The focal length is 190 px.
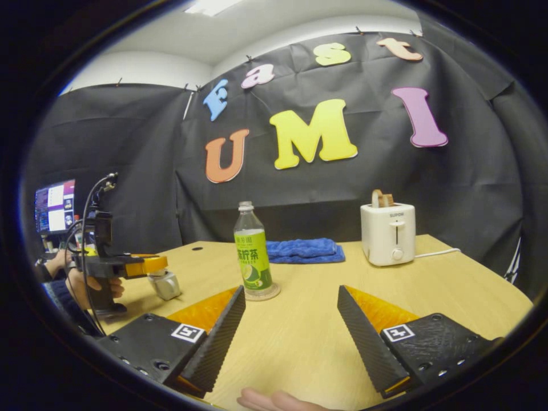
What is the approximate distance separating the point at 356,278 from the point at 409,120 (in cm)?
67.3

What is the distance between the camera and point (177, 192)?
45.79 inches

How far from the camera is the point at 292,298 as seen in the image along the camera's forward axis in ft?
1.033

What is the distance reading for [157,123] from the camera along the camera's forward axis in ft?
3.764

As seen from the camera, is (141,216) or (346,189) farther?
(141,216)

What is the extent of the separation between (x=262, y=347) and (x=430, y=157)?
2.583 feet

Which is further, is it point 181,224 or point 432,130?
point 181,224

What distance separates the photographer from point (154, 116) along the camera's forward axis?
44.73 inches

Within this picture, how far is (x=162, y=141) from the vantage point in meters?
1.159

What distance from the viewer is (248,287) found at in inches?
13.27

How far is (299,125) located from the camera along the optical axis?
2.559 ft

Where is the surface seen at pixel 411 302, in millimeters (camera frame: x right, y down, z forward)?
(227, 177, 207)

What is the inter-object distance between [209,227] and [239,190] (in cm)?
31.6

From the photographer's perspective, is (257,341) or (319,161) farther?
(319,161)

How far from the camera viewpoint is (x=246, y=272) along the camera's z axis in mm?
334

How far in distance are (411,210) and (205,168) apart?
3.507 feet

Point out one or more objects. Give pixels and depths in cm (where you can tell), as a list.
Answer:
- round coaster [268, 295]: 33.2 cm
- monitor [55, 206]
- green-labelled water bottle [252, 254]
- glass teapot [166, 283]
- white toaster [387, 233]: 38.3 cm
- folded blue towel [303, 249]: 52.3 cm

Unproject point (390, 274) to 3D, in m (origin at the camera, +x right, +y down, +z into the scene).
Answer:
(0.260, 0.170, 0.334)
